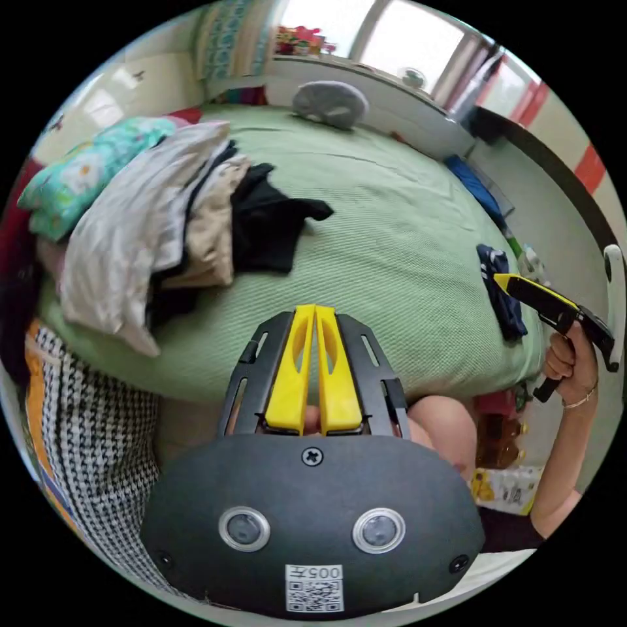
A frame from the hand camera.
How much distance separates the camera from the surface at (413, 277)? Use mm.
366

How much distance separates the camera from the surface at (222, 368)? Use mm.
248

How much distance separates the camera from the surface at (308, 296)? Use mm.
301

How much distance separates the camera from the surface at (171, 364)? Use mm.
229

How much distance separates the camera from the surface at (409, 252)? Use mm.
390

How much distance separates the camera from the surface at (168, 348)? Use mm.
230

